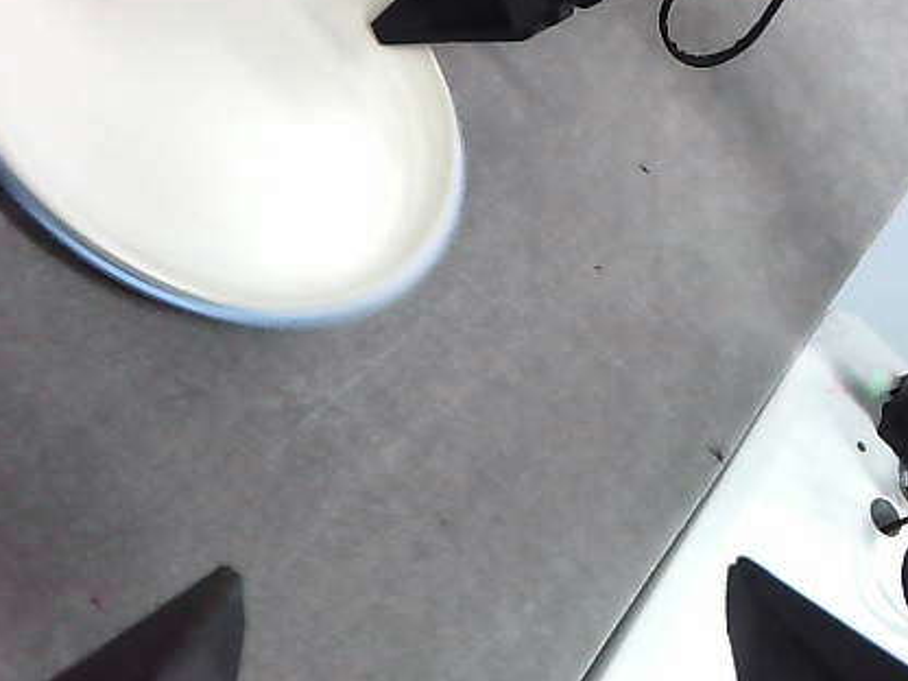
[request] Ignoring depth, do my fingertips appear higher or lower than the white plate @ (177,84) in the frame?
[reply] The fingertips are lower in the frame.
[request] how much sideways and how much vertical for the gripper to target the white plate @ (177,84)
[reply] Translate 0.127 metres to the left and 0.032 metres up.
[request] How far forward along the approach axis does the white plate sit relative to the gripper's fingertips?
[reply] Estimated 0.313 metres.
